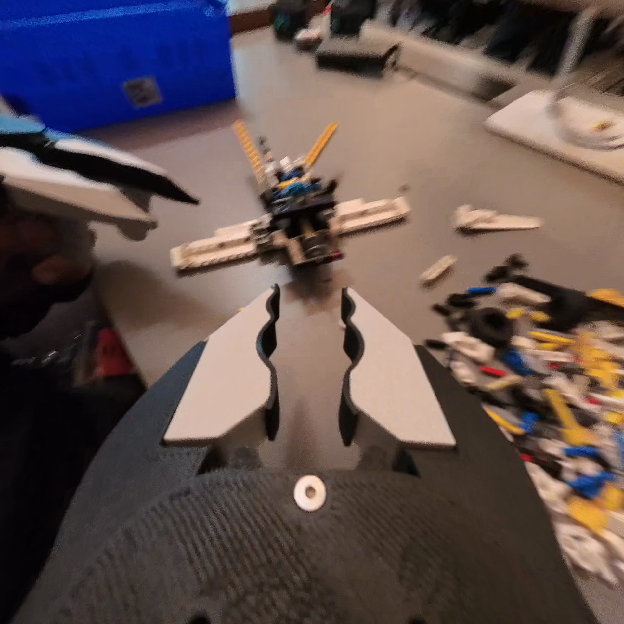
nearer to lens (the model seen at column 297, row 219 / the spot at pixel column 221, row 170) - The model seen at column 297, row 219.
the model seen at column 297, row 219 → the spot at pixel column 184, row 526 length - 207 mm.
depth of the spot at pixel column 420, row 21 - 1893 mm.
